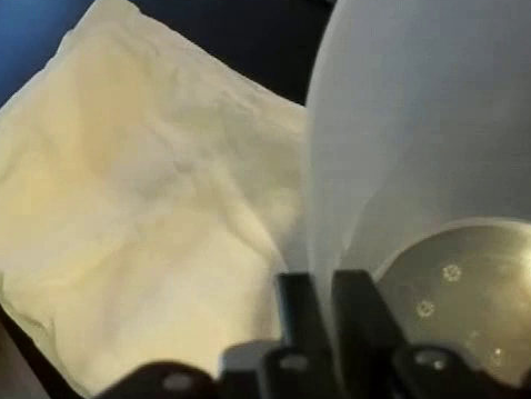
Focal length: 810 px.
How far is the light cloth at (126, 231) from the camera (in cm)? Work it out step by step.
Physical size ≈ 24.4 cm
Edges: (29, 335), (261, 87)
Size in the image = √((261 − 29)² + (335 − 87)²) = 340 px
Depth = focal length × physical size / size in the image = 810 × 24.4 / 340 = 58.1 cm
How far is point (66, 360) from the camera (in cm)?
55.1
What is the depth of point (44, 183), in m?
0.631
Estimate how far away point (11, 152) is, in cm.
65.0
